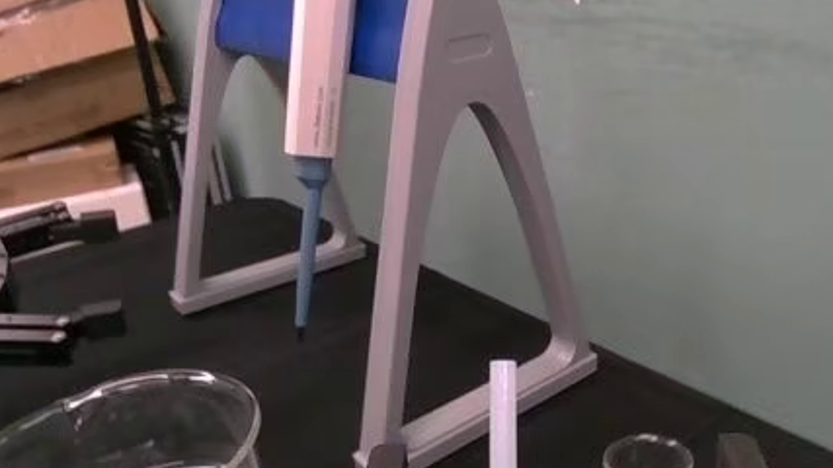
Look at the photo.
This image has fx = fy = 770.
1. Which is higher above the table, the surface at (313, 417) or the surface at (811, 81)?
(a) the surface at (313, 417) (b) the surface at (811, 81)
b
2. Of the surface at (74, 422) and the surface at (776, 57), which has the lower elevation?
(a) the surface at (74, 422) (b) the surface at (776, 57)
a
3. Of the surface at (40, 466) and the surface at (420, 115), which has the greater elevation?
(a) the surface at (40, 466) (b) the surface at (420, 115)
b
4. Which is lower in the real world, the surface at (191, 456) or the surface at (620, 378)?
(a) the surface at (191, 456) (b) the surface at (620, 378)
b
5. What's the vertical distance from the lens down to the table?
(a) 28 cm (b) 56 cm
a
